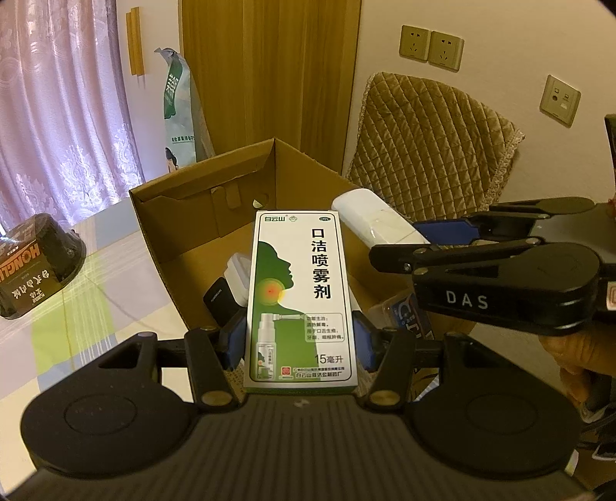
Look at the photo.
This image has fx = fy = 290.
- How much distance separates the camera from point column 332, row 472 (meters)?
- That's 0.039 m.
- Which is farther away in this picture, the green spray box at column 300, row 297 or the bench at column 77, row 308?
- The bench is further.
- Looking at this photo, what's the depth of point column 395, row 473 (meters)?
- The camera is 0.037 m from point column 395, row 473.
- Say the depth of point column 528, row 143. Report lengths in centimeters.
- That's 45.2 cm.
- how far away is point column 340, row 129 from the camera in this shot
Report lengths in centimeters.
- Its depth is about 82.2 cm.
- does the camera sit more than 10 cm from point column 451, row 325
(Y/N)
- Y
